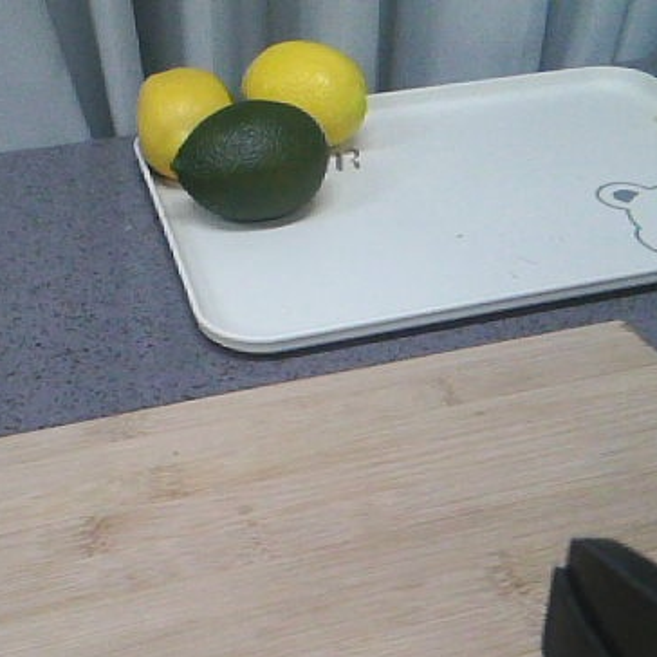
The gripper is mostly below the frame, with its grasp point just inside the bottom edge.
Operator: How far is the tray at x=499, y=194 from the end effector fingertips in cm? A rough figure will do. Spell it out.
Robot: Forty-five centimetres
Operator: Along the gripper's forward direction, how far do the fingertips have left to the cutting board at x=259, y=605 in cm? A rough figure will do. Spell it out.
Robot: Fifteen centimetres
